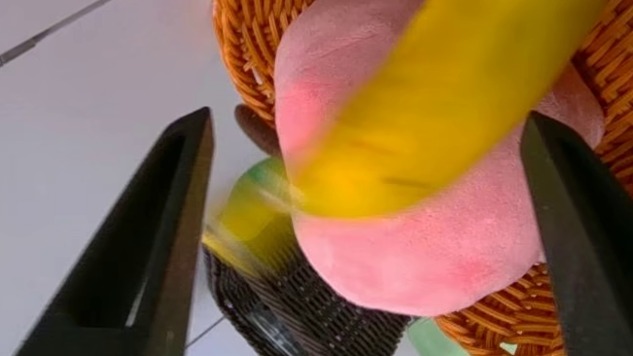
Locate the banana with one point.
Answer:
[509, 5]

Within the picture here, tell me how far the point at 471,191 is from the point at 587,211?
9.4cm

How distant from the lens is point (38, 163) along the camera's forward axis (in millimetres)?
277

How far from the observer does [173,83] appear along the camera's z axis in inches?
11.65

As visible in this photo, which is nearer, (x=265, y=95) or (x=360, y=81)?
(x=360, y=81)

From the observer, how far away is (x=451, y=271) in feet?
0.678

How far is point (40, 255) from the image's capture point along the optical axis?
357mm

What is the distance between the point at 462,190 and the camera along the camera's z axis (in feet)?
0.636

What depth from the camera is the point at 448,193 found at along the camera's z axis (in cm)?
19.4

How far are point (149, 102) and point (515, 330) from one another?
19.1 cm

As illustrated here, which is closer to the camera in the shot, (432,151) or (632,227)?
(632,227)

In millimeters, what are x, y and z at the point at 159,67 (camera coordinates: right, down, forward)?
(-70, -49, 279)

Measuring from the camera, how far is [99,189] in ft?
1.106

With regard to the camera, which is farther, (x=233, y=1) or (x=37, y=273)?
(x=37, y=273)

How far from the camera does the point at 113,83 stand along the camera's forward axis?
26.5 centimetres

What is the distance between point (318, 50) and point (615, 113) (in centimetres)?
10.8

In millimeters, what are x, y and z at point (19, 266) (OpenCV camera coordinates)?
(-166, 49, 351)

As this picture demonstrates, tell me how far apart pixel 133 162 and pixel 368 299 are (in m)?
0.173
